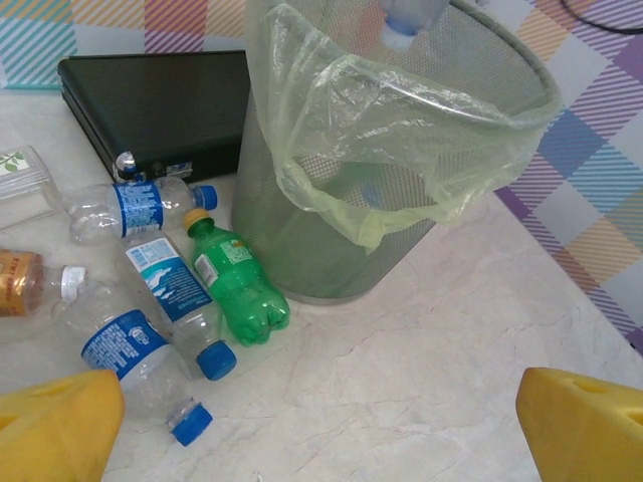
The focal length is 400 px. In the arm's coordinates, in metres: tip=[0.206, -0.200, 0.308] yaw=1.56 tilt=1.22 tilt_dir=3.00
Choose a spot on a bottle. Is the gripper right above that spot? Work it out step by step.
Bottle: pixel (255, 308)
Where the gripper would land: below the image
Offset right in the image ≈ 0.022 m
Offset up in the image ≈ 0.170 m
Image right, in the arm's axes = (cos(yaw), sin(yaw)) = (cos(1.56), sin(1.56)) = (0.011, 1.000)
Image up, in the arm's axes = (-sin(yaw), cos(yaw)) = (-1.000, 0.011)
Move = offset right × image right + offset up × image up = 0.022 × (0.011, 1.000) + 0.170 × (-1.000, 0.011) = (-0.170, 0.024) m
Goal = tip + move = (0.206, -0.200) + (-0.170, 0.024) = (0.036, -0.176) m
Length of the move = √((-0.170)² + 0.024²) = 0.172 m
Lined up (within 0.02 m)? 0.172 ≥ 0.02, so no
